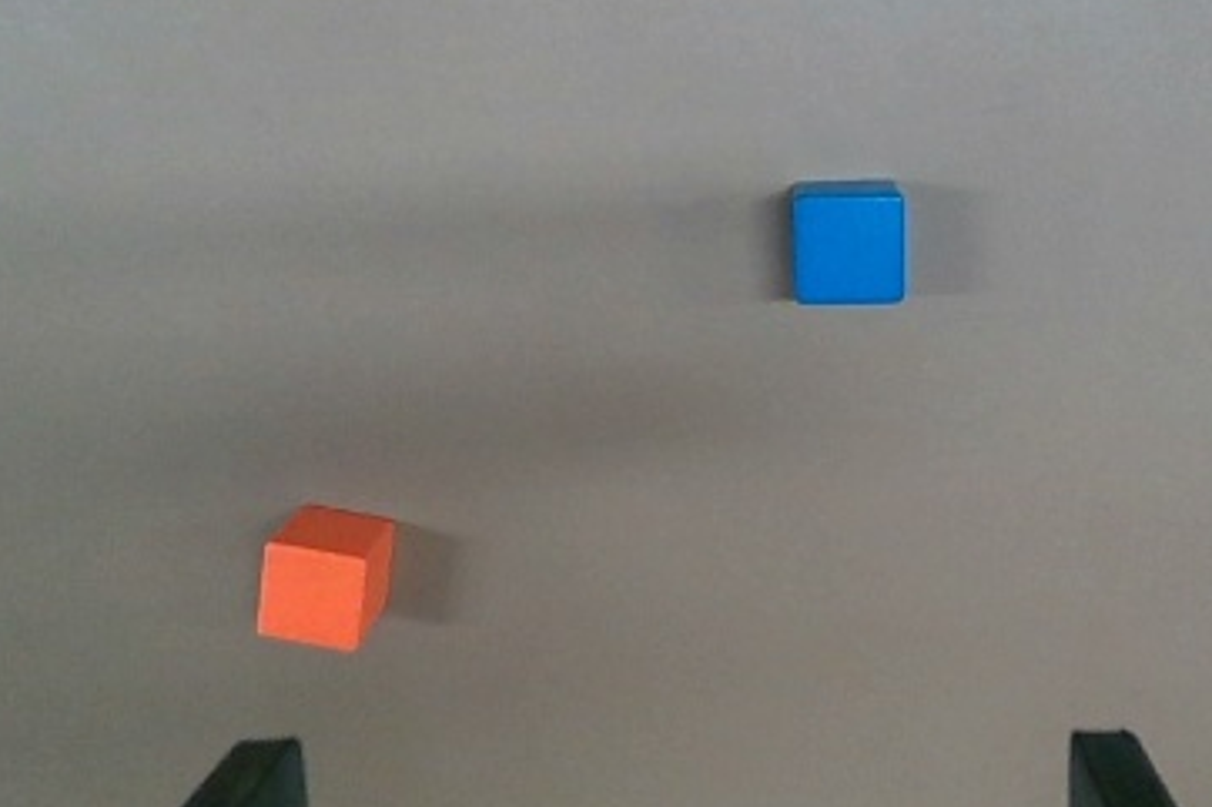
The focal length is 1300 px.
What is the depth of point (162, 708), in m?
0.688
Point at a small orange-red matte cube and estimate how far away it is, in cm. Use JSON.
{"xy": [333, 560], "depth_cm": 61.6}
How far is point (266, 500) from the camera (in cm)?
66.2
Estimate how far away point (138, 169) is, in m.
0.626
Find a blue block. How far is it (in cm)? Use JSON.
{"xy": [845, 226], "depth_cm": 57.8}
